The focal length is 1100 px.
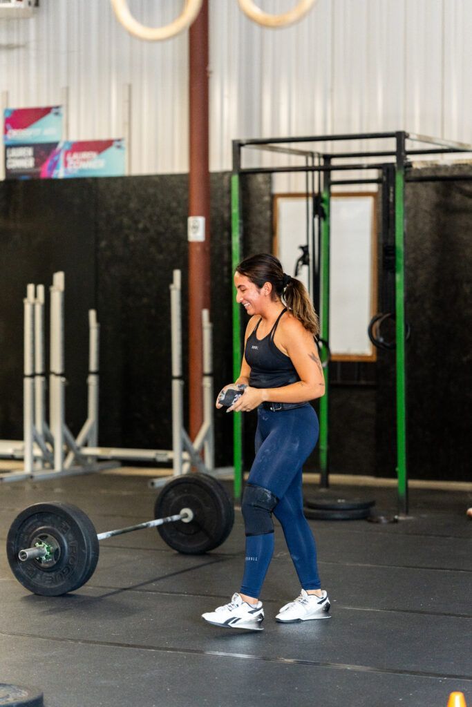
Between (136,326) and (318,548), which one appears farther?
(136,326)

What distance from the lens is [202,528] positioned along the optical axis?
525 centimetres

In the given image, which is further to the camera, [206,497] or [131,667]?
[206,497]

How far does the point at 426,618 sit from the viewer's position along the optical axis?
4.16 meters

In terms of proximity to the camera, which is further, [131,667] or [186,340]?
[186,340]

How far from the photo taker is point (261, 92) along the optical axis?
800cm

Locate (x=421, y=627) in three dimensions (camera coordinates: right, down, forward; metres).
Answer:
(0.68, 1.00, 4.03)

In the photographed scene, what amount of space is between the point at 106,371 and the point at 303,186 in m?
2.08

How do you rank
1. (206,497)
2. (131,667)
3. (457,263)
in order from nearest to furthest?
1. (131,667)
2. (206,497)
3. (457,263)

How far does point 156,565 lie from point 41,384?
3.04 m

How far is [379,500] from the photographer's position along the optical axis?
23.0ft

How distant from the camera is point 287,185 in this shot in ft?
26.0

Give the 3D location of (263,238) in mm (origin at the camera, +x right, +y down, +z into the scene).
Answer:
(200, -833, 7977)

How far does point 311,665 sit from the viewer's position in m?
3.56

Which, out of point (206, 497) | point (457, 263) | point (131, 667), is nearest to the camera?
point (131, 667)

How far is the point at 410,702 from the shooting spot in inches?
126

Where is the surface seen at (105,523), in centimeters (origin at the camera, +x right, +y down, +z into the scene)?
(-73, 95, 619)

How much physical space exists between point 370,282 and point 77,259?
7.60 ft

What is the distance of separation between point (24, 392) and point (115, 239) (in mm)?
1353

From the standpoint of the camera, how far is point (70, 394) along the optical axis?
8594 mm

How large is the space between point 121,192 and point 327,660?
5340 mm

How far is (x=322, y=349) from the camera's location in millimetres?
6793

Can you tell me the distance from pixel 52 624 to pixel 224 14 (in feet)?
17.3
